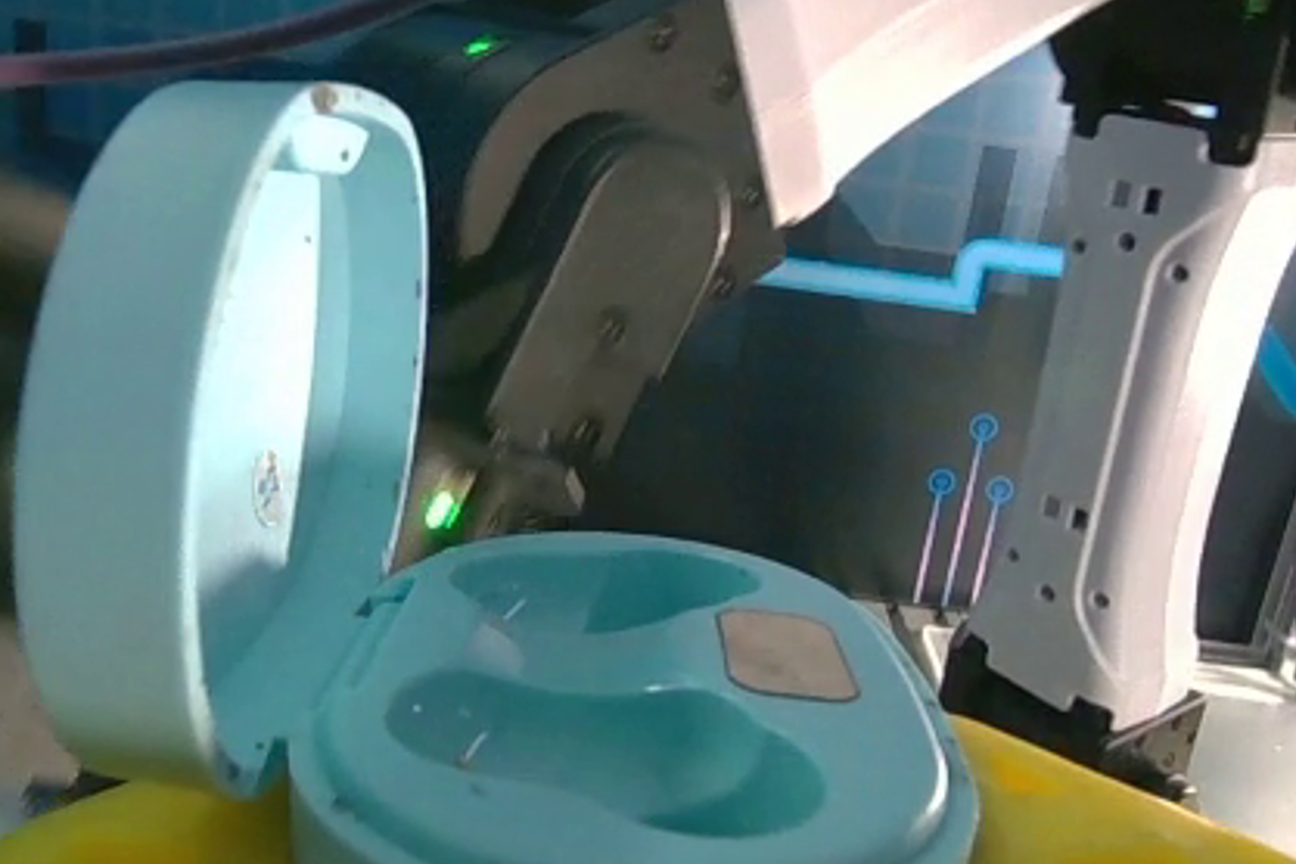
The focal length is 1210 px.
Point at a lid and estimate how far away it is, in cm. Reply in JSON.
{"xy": [181, 309], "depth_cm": 5.5}
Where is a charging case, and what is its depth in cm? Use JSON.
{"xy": [651, 772], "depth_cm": 6.6}
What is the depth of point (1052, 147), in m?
0.704
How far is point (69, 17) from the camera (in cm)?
70.8
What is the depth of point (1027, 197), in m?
0.713
